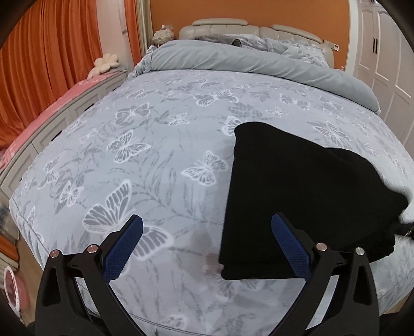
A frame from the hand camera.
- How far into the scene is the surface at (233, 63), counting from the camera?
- approx. 0.789 metres
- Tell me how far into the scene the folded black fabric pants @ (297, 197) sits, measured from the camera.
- approx. 0.157 metres
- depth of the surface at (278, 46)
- approx. 0.927 metres
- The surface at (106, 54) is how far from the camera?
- approx. 1.468 metres
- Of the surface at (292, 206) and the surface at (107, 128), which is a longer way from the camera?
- the surface at (107, 128)
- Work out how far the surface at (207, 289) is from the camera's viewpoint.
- approx. 0.141 metres
